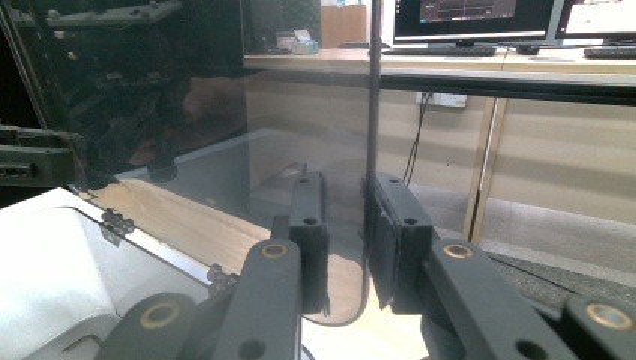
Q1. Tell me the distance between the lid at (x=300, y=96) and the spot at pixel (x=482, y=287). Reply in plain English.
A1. Going straight from the lid at (x=300, y=96) to the spot at pixel (x=482, y=287) covers 6.8 cm.

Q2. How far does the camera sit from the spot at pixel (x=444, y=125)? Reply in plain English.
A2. The spot at pixel (x=444, y=125) has a depth from the camera of 119.1 cm.

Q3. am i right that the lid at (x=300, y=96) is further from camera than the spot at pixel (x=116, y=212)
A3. no

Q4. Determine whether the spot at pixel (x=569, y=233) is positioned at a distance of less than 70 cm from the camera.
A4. no

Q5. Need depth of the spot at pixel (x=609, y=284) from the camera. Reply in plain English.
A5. Judging by eye, the spot at pixel (x=609, y=284) is 115.8 cm from the camera.

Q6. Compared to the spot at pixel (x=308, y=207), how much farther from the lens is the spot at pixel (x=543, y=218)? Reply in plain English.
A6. The difference in camera distance, the spot at pixel (x=543, y=218) minus the spot at pixel (x=308, y=207), is 141.4 cm.

